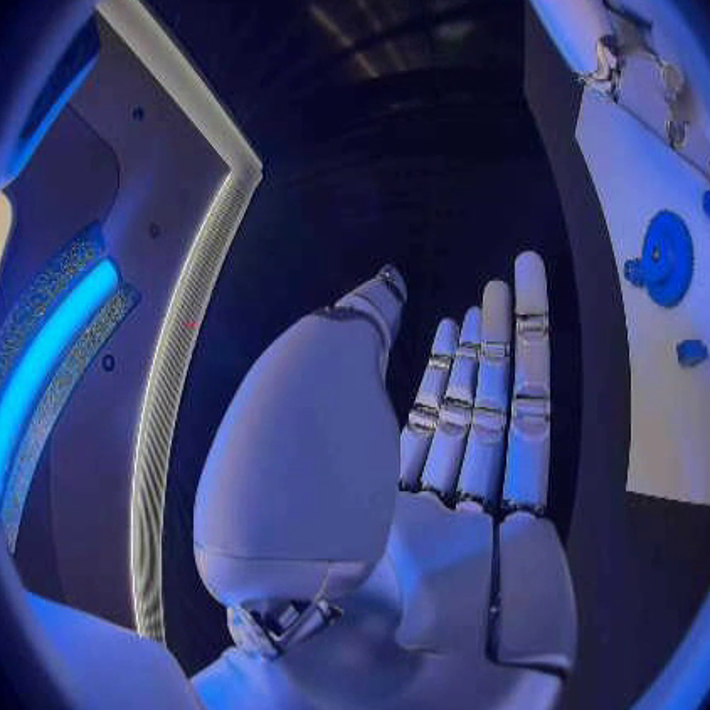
- does the spot at 281,172 sit further than 30 in away from the lens
Return a boolean.
- true
- does the spot at 276,185 sit further than 70 in away from the lens
Return a boolean.
- false
- does the spot at 342,263 sit further than 70 in away from the lens
Return a boolean.
- false
- does the spot at 362,106 sit further than 20 in away from the lens
Return a boolean.
- true
